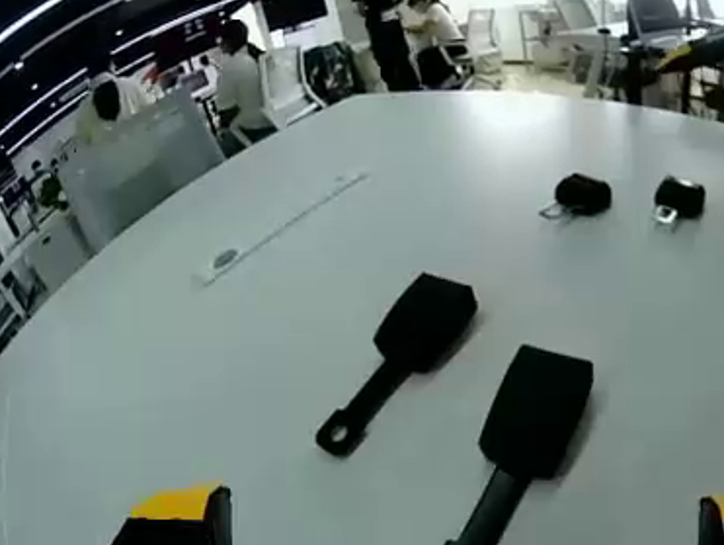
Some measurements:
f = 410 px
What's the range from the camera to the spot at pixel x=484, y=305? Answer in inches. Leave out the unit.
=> 12.7
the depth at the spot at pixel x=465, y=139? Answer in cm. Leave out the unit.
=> 62.8
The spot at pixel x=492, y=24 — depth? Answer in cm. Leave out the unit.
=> 330.1
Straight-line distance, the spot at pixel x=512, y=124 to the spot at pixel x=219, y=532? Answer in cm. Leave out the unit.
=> 70.0
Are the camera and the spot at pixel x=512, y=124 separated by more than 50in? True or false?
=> False
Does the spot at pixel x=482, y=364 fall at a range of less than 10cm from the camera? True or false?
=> False
